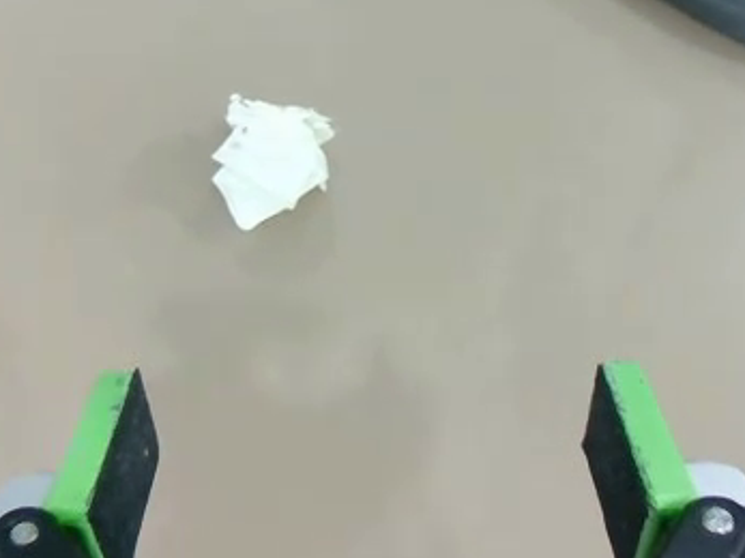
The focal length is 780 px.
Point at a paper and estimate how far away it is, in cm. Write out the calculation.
Location: (269, 157)
Endpoints: (213, 157), (327, 178)
Size in the image = √((327 − 213)² + (178 − 157)²) = 116 px
Physical size ≈ 5.9 cm
Depth = focal length × physical size / size in the image = 780 × 5.9 / 116 = 39.7 cm
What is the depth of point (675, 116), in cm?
48.3
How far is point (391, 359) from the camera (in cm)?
40.9
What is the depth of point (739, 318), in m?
0.453
